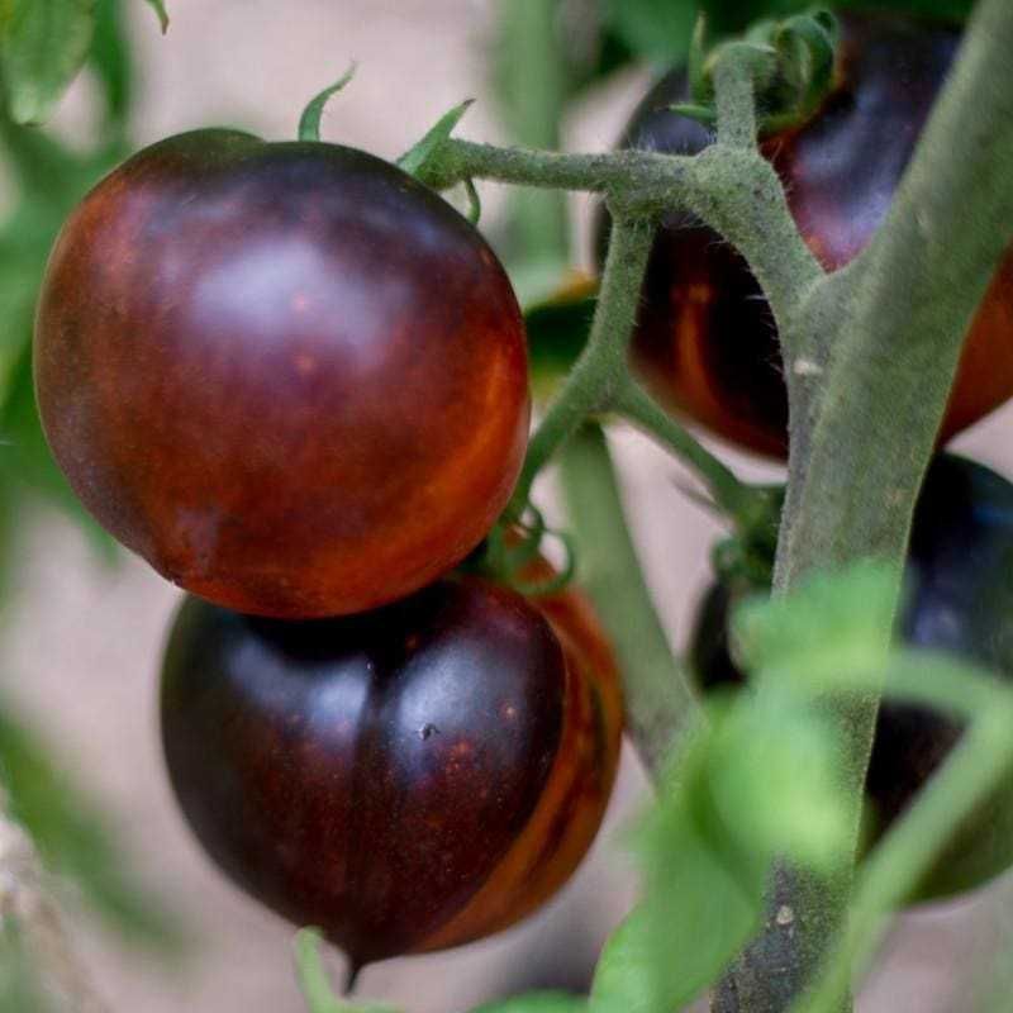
Q1. the dark purple tomato at (283, 374) broader than 1in
A1. Yes

Q2. Find the depth of the dark purple tomato at (283, 374). Answer in inches. No need to be exact.
A2. 12in

